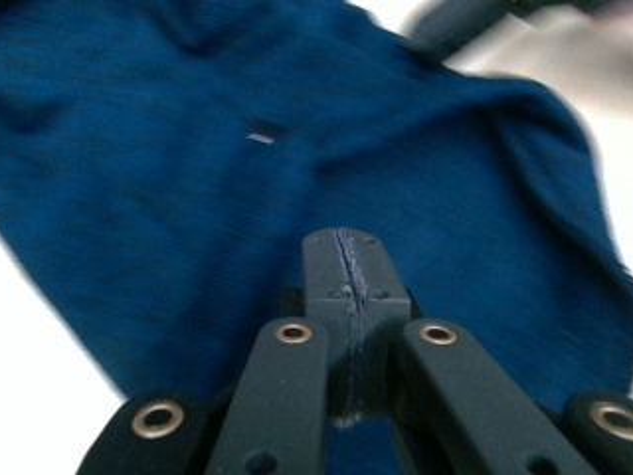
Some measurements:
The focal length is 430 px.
Measured from the camera, the stretched knit seen at x=179, y=177 is 18cm away.
The point at x=212, y=147 is at a depth of 19cm.
A string stretched from the point at x=44, y=60 to the point at x=268, y=187 would measure 13cm.
